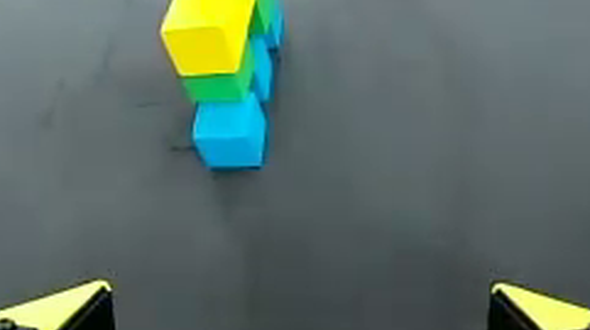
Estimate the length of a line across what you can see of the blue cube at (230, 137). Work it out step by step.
Actual span ≈ 3.4 cm
Endpoints: (230, 103), (230, 167)
Span in pixels = 167 - 103 = 64 px
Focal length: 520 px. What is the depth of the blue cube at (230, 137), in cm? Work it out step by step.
Depth = focal length × actual span / span in pixels = 520 × 3.4 / 64 = 27.6 cm
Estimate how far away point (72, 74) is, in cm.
36.0
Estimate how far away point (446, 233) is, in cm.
23.3
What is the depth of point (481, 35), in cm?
30.9
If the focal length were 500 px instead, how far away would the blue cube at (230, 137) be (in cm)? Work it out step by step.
Depth = focal length × actual span / span in pixels = 500 × 3.4 / 64 = 26.6 cm
